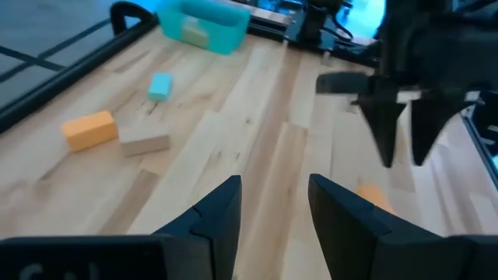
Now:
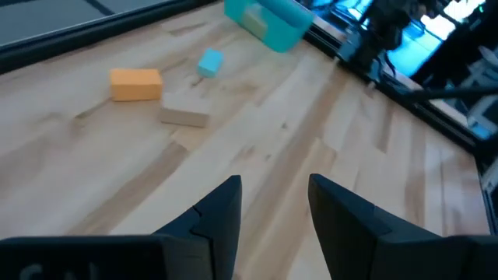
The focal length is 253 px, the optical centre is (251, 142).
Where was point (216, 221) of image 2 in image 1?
on the gripper
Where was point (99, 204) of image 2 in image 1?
hidden
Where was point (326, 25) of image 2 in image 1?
[269, 13]
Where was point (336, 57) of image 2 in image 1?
[285, 40]
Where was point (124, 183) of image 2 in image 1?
[102, 225]
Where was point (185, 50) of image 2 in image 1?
[134, 82]
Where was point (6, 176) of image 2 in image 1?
out of view
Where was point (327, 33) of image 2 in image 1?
[271, 21]
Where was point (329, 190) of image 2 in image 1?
on the gripper
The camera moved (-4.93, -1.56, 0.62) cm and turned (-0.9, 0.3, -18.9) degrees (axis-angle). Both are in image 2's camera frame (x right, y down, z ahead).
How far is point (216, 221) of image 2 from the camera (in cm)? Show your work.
Same point in image 1: it moves with the camera, so can't triangulate
Estimated depth ≈ 6.6 cm
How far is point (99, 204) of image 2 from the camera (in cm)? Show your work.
Same point in image 1: hidden, so can't triangulate
Estimated depth ≈ 25.2 cm
